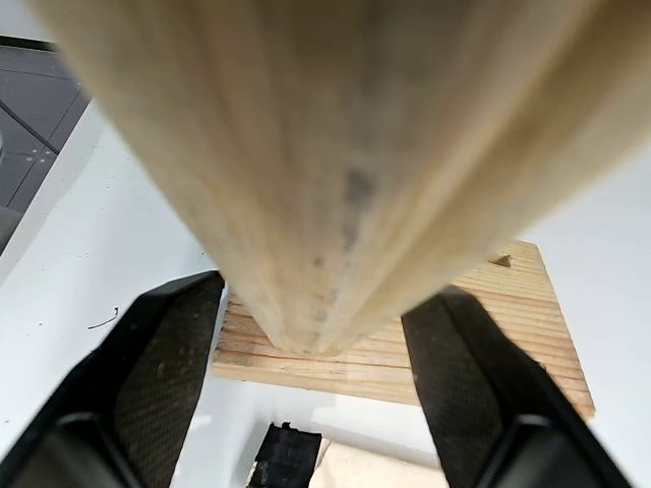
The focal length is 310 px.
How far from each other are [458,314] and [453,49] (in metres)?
0.051

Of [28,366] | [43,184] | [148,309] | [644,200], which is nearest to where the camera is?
[148,309]

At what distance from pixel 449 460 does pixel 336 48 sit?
8.1cm

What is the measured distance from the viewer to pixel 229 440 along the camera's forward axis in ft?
0.541

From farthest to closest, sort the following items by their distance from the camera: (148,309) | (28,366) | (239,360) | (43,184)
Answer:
(43,184)
(28,366)
(239,360)
(148,309)

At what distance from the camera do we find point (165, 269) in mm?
210

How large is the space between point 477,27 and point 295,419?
0.185 metres

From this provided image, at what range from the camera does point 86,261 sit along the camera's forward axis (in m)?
0.203

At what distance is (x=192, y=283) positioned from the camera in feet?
0.270

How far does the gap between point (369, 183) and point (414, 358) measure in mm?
63

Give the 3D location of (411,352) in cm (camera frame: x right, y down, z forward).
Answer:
(2.7, 2.6, 9.0)

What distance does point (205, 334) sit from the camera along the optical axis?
88 mm

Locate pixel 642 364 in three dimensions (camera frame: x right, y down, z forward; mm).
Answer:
(255, 81, 239)

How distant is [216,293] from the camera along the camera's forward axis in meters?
0.096

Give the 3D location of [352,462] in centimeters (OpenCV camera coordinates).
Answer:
(1.8, 10.9, 16.8)

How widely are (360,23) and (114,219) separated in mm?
239

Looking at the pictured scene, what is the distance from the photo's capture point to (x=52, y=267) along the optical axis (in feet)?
0.644

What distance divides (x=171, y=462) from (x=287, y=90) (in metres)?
0.081

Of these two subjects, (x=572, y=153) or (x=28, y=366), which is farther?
(x=28, y=366)

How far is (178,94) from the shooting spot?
41mm

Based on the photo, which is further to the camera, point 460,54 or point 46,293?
point 46,293

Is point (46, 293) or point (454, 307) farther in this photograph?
point (46, 293)

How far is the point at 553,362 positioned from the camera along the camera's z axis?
148 mm
